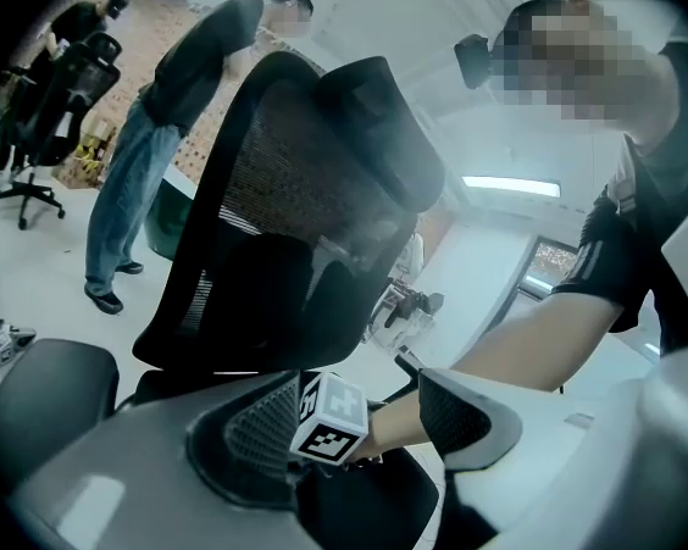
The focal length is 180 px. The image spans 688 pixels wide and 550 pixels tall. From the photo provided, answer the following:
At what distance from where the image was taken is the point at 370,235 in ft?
1.384

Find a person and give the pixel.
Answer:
(154, 134)

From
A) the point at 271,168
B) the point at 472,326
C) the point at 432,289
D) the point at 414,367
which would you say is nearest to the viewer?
the point at 271,168

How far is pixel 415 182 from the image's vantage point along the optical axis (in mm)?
377

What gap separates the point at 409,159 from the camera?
35.2cm

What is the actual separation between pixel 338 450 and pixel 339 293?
297mm

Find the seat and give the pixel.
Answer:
(361,517)

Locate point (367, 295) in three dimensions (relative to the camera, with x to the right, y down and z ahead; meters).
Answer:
(0.061, 0.053, 0.466)

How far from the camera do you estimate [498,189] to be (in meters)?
2.036

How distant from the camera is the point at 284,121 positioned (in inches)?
9.11

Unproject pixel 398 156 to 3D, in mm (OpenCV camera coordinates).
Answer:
(110, -253, 344)

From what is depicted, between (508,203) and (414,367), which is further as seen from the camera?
(508,203)

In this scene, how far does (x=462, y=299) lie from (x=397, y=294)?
97.8cm

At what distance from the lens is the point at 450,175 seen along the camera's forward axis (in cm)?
239.1

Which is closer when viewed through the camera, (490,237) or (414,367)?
(414,367)

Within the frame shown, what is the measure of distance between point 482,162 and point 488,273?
5.090 ft

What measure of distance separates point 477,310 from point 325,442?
2.698m

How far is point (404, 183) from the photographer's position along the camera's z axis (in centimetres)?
37.8

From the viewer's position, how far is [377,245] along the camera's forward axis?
1.460ft
